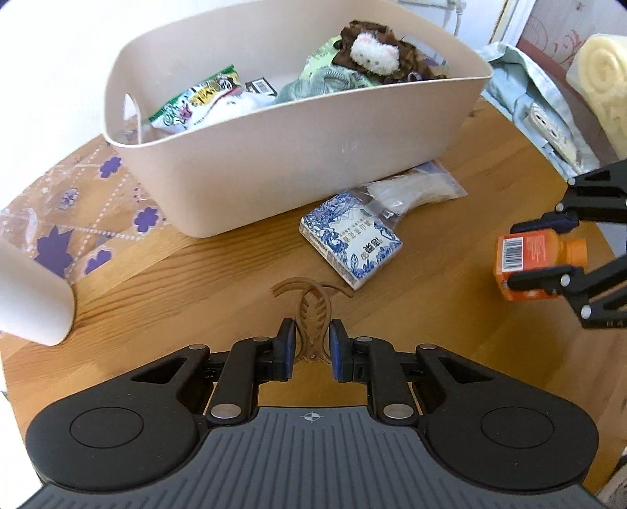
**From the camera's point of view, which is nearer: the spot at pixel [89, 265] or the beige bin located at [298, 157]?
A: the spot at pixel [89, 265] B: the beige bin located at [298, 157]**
B

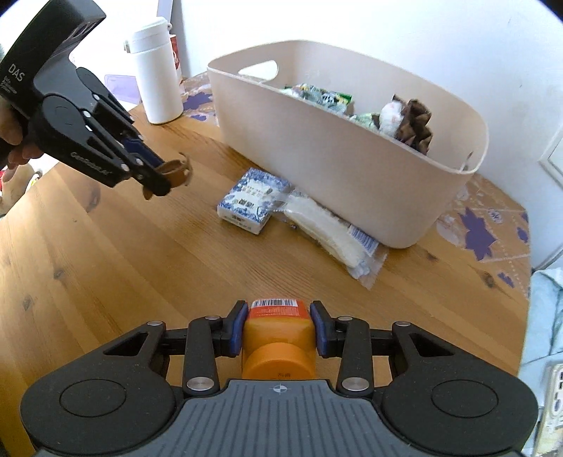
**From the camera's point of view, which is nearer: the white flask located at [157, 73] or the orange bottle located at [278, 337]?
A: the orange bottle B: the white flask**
A

